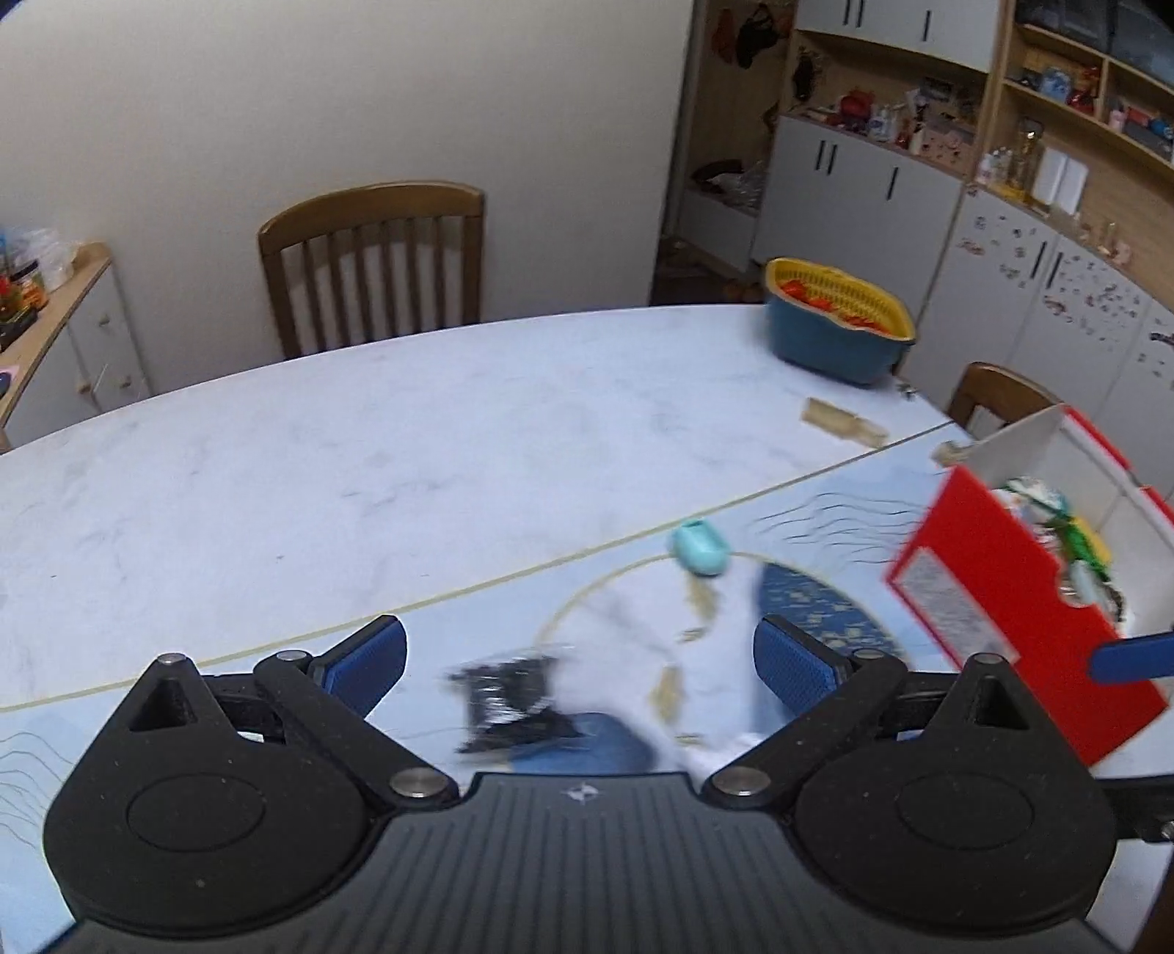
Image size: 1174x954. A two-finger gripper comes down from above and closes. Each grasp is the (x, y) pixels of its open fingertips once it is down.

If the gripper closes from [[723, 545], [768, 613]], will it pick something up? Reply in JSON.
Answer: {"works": false, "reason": "slips"}

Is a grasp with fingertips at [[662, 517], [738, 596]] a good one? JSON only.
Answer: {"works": true}

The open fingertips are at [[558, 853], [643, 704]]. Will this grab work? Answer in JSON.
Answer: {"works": false, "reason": "misses"}

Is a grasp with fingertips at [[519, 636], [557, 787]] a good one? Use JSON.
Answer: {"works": true}

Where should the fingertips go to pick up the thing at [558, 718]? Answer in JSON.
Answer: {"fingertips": [[447, 722], [574, 700]]}

